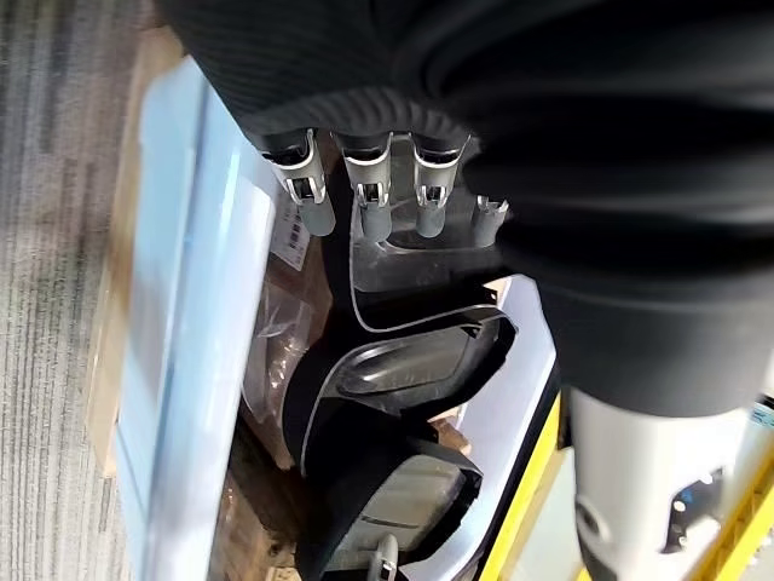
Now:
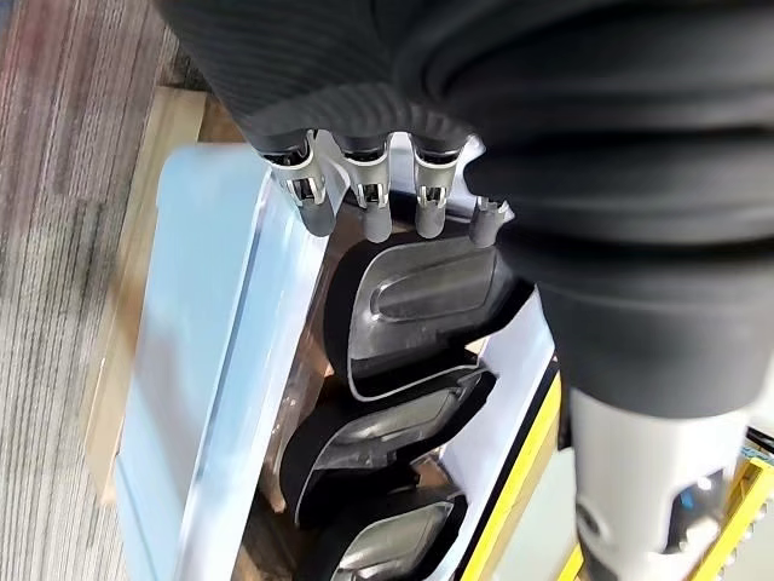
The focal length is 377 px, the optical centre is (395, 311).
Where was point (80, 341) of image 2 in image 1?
[79, 313]
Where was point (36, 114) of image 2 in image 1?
[18, 67]
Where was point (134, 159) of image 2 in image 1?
[122, 114]
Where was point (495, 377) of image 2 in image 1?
[514, 330]
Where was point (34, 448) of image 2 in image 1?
[38, 426]
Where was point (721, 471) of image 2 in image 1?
on the gripper
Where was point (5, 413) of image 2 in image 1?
[5, 389]
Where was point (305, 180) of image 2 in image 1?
on the gripper
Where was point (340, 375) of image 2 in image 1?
[343, 301]
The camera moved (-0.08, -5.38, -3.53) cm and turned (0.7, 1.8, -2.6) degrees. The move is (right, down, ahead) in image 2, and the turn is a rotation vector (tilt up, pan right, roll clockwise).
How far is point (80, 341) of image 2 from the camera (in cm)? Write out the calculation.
In image 1: (79, 313)
Lens distortion: small
With the camera's turn undone = (79, 313) rotated by (-0.7, -1.8, 2.6) degrees = (58, 303)
Disparity in y = 303 - 341 = -38 px
Pixels from centre = 303 - 311 = -8 px
Depth = (focal length × move down - pixels from centre × move ahead) / disparity = (377 × (-5.38) - (-8) × (-3.53)) / (-38) = (-2028.26 - 28.24) / (-38) = -2056.5 / (-38) = 54.1 cm
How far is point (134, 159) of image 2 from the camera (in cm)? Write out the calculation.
In image 1: (122, 114)
Lens distortion: small
With the camera's turn undone = (122, 114) rotated by (-0.7, -1.8, 2.6) degrees = (115, 103)
Disparity in y = 103 - 159 = -56 px
Pixels from centre = 103 - 311 = -208 px
Depth = (focal length × move down - pixels from centre × move ahead) / disparity = (377 × (-5.38) - (-208) × (-3.53)) / (-56) = (-2028.26 - 734.24) / (-56) = -2762.5 / (-56) = 49.3 cm
